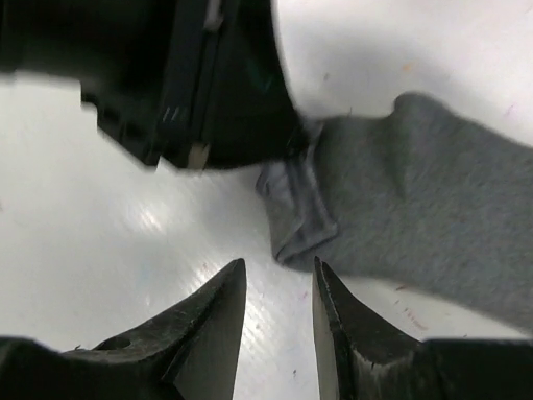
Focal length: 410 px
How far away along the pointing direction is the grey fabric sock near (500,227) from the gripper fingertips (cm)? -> 4.2
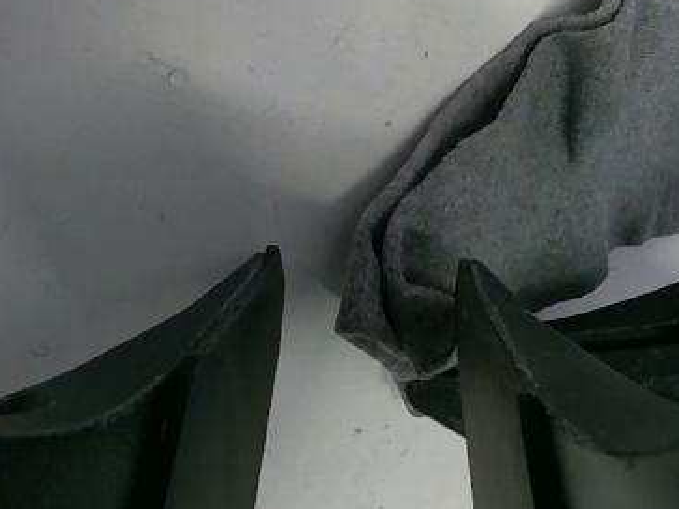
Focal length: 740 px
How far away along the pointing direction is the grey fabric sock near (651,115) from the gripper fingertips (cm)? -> 8.1
